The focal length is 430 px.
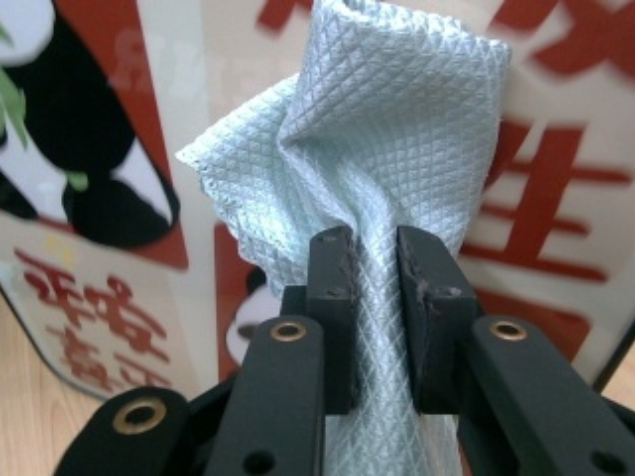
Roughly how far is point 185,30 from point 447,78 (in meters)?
0.07

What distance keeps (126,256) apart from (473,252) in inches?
5.78

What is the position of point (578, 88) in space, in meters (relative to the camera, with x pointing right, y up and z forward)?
(0.055, 0.032, 0.089)

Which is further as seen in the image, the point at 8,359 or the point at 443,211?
the point at 8,359

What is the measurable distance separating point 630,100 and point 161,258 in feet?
0.54

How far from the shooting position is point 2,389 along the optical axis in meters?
0.32

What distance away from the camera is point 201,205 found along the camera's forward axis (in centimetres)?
15.1

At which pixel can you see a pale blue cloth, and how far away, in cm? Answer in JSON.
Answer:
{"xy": [383, 139], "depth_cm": 9.2}

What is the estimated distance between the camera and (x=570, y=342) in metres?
0.12

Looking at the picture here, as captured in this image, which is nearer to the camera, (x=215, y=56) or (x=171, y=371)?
(x=215, y=56)

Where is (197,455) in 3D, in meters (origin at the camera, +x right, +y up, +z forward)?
(-0.017, -0.031, 0.062)

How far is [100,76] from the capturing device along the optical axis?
0.455 ft

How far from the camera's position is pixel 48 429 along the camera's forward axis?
0.976 feet

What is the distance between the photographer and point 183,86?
127 millimetres

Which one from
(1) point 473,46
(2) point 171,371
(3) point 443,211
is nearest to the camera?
(1) point 473,46

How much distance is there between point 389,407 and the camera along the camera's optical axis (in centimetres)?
7.9

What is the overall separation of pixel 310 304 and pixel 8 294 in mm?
259

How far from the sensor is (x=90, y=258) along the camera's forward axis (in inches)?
7.97
